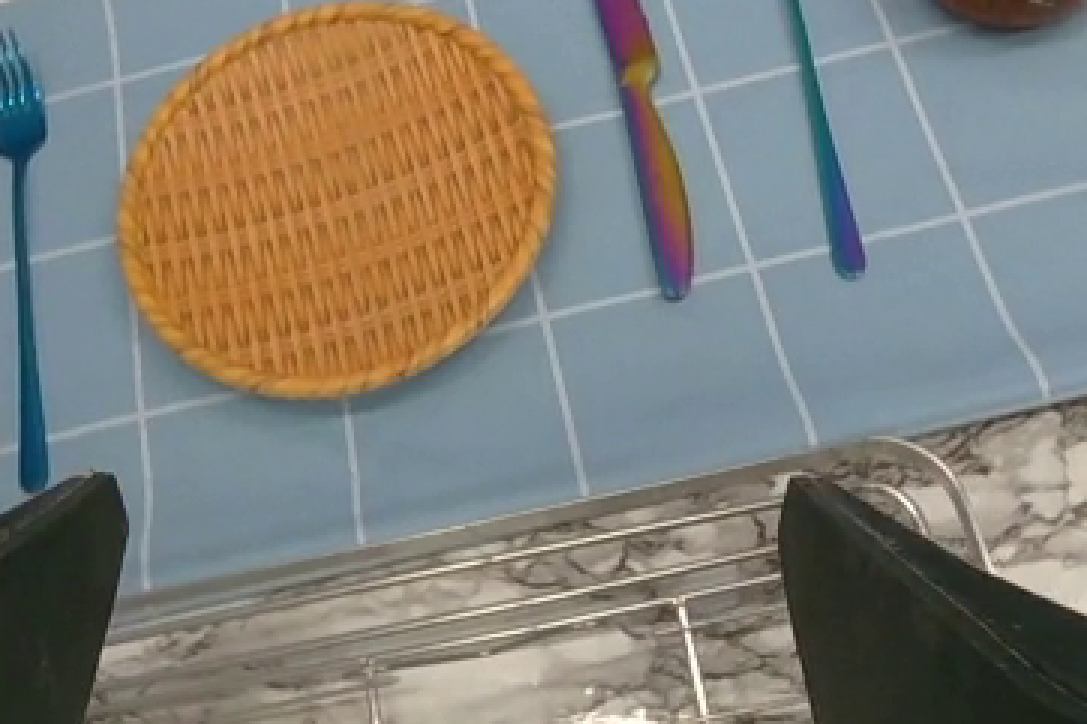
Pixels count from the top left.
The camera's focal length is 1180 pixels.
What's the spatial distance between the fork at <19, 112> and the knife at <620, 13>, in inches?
10.7 in
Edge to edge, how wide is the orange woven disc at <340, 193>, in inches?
6.9 in
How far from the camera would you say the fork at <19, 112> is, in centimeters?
52.9 cm
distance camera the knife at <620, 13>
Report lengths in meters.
0.501 m
